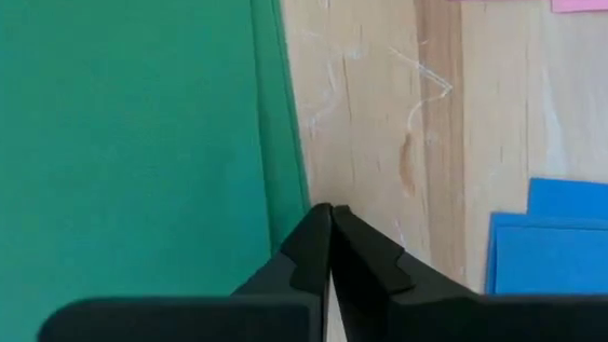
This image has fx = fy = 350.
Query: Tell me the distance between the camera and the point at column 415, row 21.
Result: approximately 95 mm
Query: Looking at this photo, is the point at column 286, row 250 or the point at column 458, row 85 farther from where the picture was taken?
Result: the point at column 458, row 85
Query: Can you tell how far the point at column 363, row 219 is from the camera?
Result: approximately 100 mm
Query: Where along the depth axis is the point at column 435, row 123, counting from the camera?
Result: approximately 98 mm
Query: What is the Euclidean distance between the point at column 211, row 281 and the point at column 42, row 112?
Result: approximately 70 mm
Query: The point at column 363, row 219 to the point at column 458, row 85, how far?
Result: approximately 46 mm
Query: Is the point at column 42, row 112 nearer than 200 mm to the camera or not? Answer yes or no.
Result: yes
